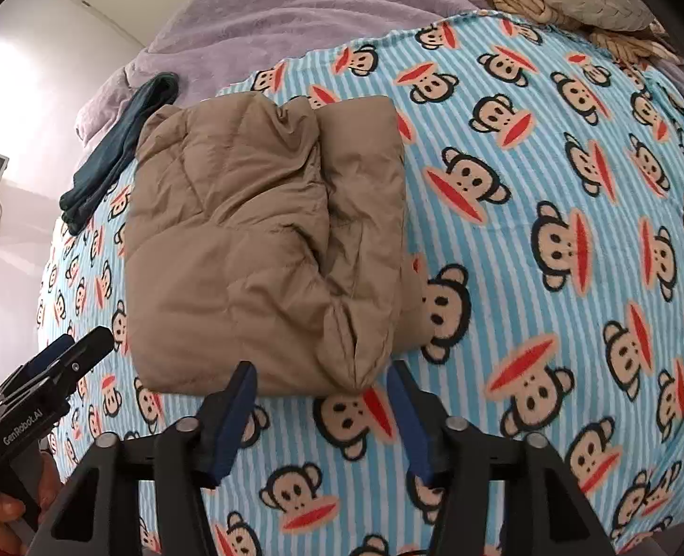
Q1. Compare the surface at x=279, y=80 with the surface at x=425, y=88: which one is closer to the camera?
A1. The surface at x=425, y=88.

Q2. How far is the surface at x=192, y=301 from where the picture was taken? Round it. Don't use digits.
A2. Six inches.

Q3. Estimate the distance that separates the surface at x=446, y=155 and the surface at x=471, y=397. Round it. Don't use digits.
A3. Seven inches.

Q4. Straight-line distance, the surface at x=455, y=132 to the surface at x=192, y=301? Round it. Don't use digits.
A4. Nine inches.

